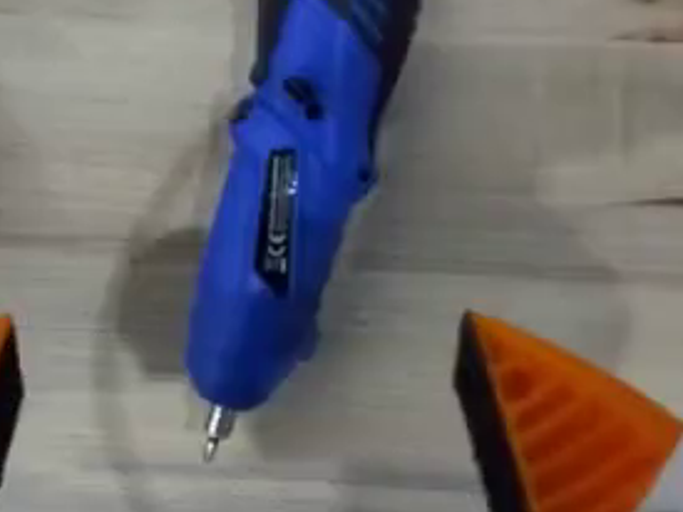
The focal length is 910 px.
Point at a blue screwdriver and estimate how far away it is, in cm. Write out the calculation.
Pixel: (339, 18)
Edge pixels: (234, 144), (376, 176)
Size in the image = √((376 − 234)² + (176 − 144)²) = 146 px
Real size ≈ 5.2 cm
Distance from the camera = focal length × real size / size in the image = 910 × 5.2 / 146 = 32.4 cm
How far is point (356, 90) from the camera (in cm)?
31.1
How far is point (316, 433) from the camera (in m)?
0.37
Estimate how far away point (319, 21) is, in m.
0.31
